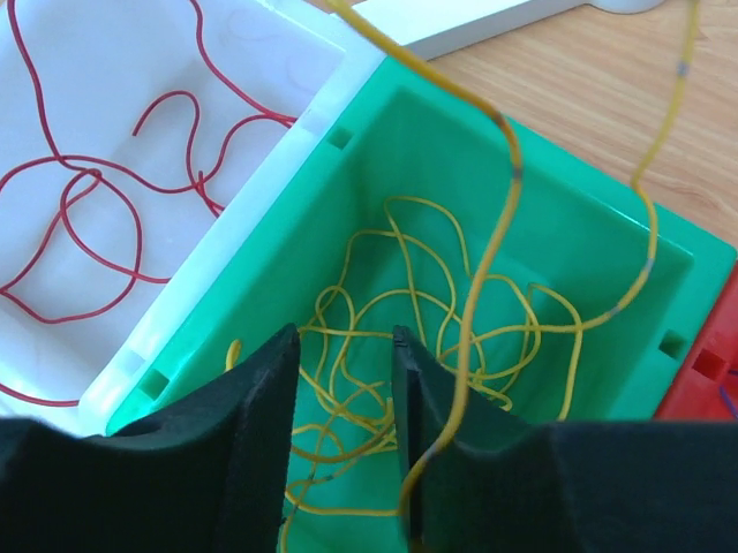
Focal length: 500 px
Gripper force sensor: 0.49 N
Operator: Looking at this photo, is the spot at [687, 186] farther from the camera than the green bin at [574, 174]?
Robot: Yes.
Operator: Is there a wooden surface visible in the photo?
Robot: Yes, at the upper right.
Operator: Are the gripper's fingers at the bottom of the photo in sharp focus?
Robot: No, they look somewhat blurry.
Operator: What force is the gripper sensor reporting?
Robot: 0.49 N
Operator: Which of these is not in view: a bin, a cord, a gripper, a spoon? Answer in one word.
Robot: Spoon
